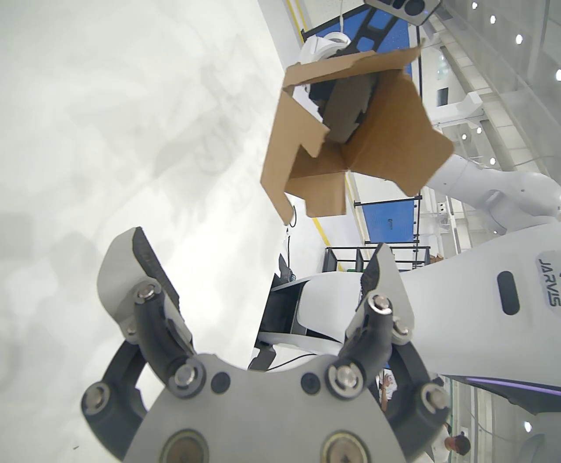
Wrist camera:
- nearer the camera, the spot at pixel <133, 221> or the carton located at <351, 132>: carton located at <351, 132>
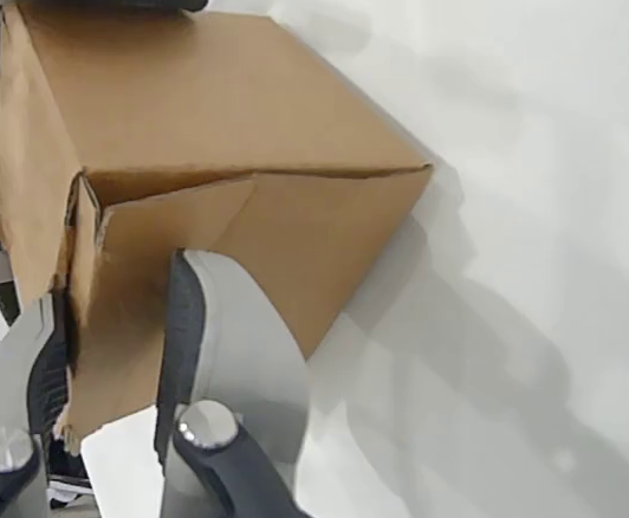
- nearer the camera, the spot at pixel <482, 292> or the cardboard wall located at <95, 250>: cardboard wall located at <95, 250>
